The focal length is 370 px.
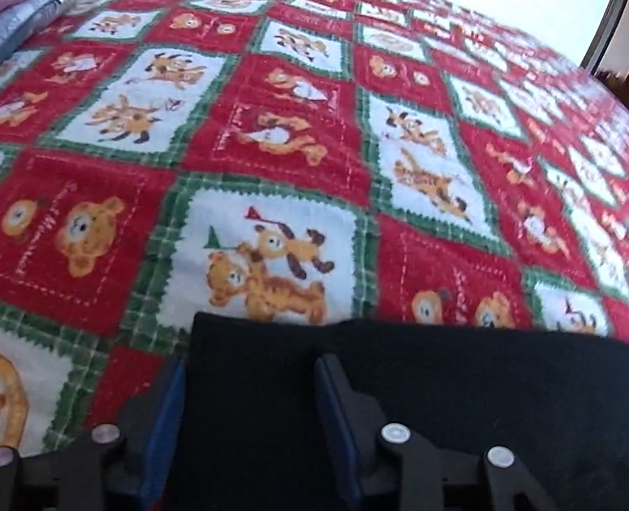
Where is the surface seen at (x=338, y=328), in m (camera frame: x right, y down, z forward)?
(0.009, 0.027, 0.133)

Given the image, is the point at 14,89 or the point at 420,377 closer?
the point at 420,377

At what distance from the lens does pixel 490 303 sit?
0.547 feet

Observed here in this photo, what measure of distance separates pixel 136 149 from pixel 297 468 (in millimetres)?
165

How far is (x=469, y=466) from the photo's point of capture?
7.0cm

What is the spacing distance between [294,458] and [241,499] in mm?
21

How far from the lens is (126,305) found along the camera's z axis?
0.390ft

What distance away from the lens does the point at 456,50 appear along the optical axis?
1.463ft

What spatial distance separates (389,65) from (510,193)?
17.4 centimetres

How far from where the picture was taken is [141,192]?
0.493 feet

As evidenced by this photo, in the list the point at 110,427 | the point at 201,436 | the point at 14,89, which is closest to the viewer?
the point at 110,427

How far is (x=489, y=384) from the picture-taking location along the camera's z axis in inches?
5.28

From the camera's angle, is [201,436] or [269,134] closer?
[201,436]

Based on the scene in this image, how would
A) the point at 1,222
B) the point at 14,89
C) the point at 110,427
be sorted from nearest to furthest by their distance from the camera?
the point at 110,427 → the point at 1,222 → the point at 14,89

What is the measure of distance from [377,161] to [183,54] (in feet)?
0.583

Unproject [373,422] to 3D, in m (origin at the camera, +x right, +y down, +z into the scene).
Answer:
(0.016, 0.041, 0.083)

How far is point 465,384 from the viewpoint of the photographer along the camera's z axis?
0.131 m

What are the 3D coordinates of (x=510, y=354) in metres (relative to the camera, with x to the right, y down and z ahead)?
(0.092, 0.043, 0.146)

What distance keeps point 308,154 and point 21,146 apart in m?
0.166

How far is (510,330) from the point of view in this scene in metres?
0.154

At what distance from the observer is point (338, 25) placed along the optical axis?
14.58 inches

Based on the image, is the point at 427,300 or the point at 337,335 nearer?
the point at 337,335

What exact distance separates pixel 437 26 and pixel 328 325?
616mm
